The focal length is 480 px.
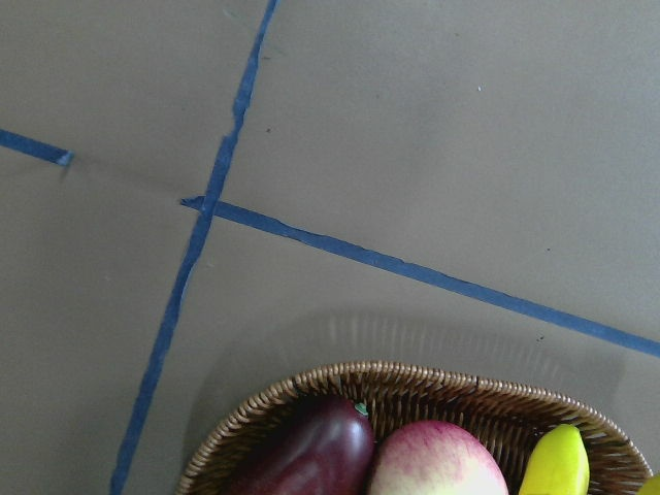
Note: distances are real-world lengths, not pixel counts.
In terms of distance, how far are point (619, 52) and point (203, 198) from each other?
295mm

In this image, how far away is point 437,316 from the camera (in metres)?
0.323

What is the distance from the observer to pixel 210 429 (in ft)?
1.037

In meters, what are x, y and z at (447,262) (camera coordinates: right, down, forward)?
(0.078, 0.011, 0.321)

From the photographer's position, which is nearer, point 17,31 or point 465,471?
point 465,471

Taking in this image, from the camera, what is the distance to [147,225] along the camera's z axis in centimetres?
30.4

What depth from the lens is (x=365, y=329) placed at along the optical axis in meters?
0.320

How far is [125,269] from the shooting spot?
305 mm

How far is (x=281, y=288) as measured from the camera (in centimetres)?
31.4

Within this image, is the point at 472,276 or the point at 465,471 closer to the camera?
the point at 465,471

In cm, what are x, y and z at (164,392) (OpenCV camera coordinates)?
(-10.9, 9.6, 31.2)

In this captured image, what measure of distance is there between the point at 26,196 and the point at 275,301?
0.169m

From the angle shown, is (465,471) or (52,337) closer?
(465,471)

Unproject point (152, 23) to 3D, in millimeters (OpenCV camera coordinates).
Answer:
(-111, -138, 296)

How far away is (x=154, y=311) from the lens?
308 mm

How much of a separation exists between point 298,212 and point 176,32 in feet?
0.444

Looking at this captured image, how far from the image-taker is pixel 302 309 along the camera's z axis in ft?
1.036

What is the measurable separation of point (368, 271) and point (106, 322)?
0.566 ft

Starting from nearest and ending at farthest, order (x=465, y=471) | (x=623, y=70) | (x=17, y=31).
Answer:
(x=465, y=471)
(x=17, y=31)
(x=623, y=70)

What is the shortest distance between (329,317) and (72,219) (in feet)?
0.573

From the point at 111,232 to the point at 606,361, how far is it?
348 millimetres

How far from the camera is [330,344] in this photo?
1.045 feet

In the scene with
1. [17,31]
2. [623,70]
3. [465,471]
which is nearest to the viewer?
[465,471]
